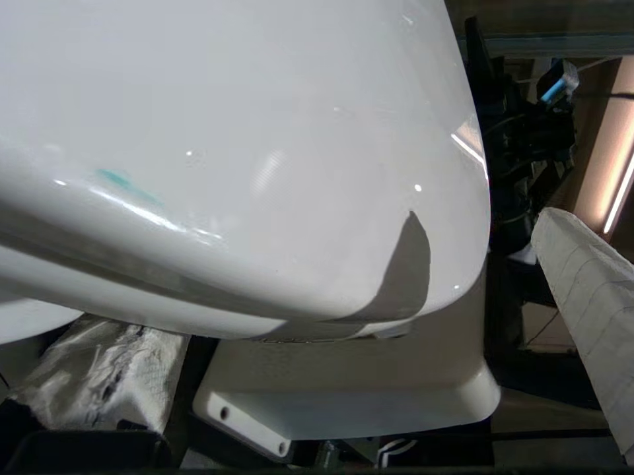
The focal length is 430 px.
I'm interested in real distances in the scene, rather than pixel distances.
How far is point (203, 398) from point (211, 388)? -> 1.1 centimetres
What's the z-distance of point (203, 398) from the camera? -> 37.6 centimetres
Can you tell how far point (211, 388) is from the camera? -> 37.9 centimetres
How far is it from point (622, 168) over to point (263, 429)? -> 181.0 centimetres
closer one? point (601, 41) / point (329, 380) -> point (329, 380)
Compute the norm of the vector from point (329, 380) to point (271, 394). -> 5.7 centimetres
what is distance of point (271, 394) to the camera -> 35.6 centimetres
Estimate the camera's range to point (622, 168). -> 163.3 centimetres
